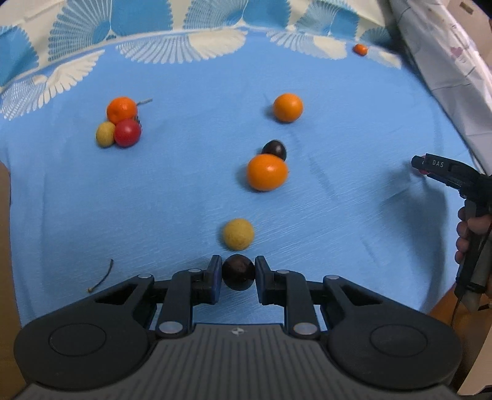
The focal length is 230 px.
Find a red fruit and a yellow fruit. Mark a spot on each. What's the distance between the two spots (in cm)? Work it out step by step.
Red fruit: pixel (127, 132), depth ≈ 21.2 cm
Yellow fruit: pixel (238, 234), depth ≈ 17.6 cm
Gap across the image ≈ 15.4 cm
Depth gap = 21.2 - 17.6 = 3.6 cm
Distance = √(gap across the image² + depth gap²) = √(15.4² + 3.6²) = 15.8 cm
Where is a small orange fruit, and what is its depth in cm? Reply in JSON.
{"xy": [122, 109], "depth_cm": 21.4}
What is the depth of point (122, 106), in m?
0.21
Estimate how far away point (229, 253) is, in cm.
18.3
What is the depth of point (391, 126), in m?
0.32
